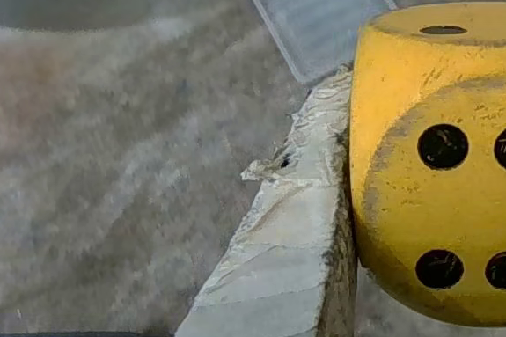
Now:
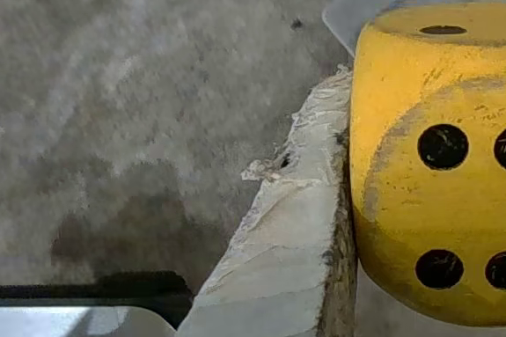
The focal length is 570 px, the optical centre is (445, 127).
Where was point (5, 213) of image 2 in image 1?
[44, 304]
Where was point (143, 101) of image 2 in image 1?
[184, 205]
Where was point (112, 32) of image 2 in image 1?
[166, 147]
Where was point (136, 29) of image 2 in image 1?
[188, 145]
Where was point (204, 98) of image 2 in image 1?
[239, 203]
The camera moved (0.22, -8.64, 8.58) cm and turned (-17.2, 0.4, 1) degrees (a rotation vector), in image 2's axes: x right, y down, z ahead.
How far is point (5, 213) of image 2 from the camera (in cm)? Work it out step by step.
Same point in image 1: (44, 304)
Lens distortion: small
With the camera's turn undone = (44, 304) rotated by (17.2, -0.4, -1) degrees = (59, 135)
Disparity in y = 135 - 213 = -78 px
Pixels from centre = 135 - 127 = 8 px
Depth = (focal length * move down - pixels from centre * move ahead) / disparity = (570 * (-8.64) - 8 * 8.58) / (-78) = (-4924.8 - 68.64) / (-78) = -4993.44 / (-78) = 64.0 cm
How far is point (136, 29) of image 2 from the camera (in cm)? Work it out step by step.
Same point in image 1: (188, 145)
Lens distortion: small
With the camera's turn undone = (188, 145) rotated by (17.2, -0.4, -1) degrees = (173, -25)
Disparity in y = -25 - 29 = -54 px
Pixels from centre = -25 - 127 = -152 px
Depth = (focal length * move down - pixels from centre * move ahead) / disparity = (570 * (-8.64) - (-152) * 8.58) / (-54) = (-4924.8 - (-1304.16)) / (-54) = -3620.64 / (-54) = 67.0 cm
